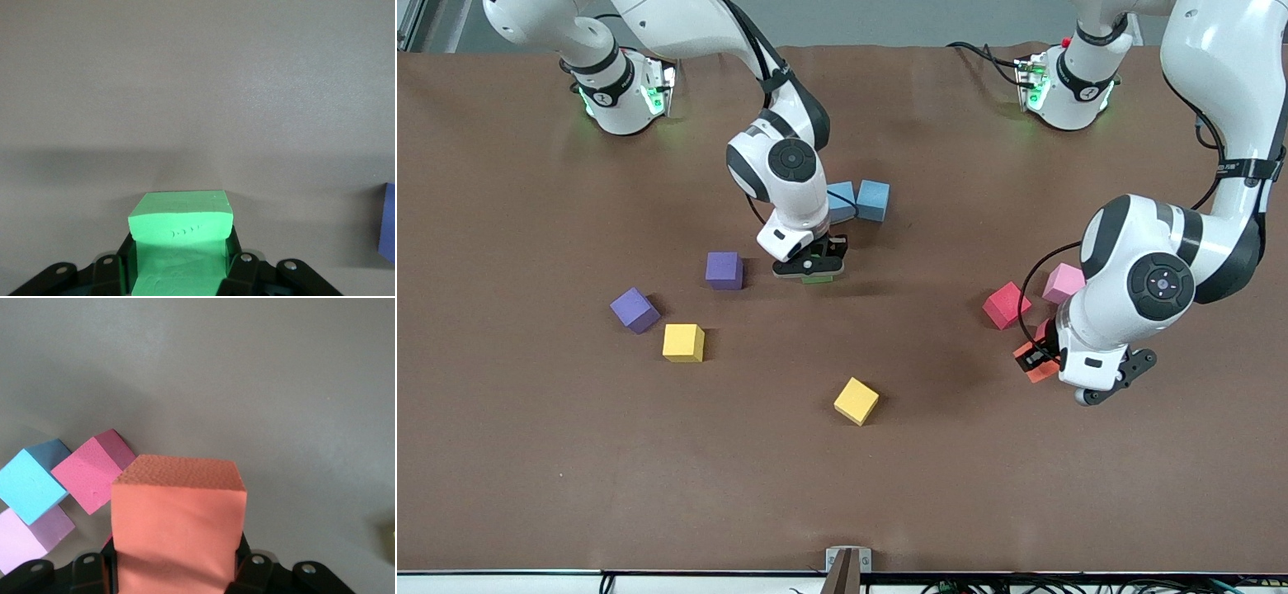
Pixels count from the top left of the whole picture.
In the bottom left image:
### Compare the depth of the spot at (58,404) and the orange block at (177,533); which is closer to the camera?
orange block at (177,533)

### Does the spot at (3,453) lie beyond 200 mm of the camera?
yes

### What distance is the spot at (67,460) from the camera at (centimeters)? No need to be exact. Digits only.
27

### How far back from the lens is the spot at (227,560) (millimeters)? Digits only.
122

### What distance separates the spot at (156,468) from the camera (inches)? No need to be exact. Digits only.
5

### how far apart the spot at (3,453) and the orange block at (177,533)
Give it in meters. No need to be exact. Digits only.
0.31

